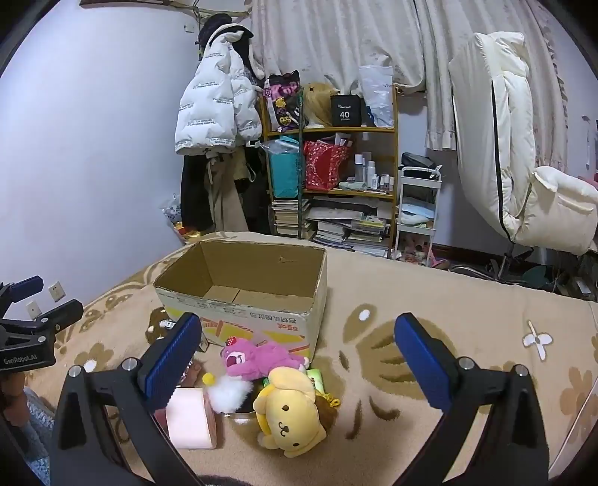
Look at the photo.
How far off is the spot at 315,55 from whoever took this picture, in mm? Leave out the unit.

977

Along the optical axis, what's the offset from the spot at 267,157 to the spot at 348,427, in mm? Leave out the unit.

-967

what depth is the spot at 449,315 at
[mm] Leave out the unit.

343

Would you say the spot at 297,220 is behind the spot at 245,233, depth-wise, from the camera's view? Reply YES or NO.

YES.

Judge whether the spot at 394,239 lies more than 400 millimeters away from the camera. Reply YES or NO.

YES.

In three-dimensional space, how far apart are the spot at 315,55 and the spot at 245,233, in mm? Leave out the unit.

1110

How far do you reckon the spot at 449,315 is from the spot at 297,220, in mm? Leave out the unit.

970

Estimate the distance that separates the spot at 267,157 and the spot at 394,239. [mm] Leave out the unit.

795

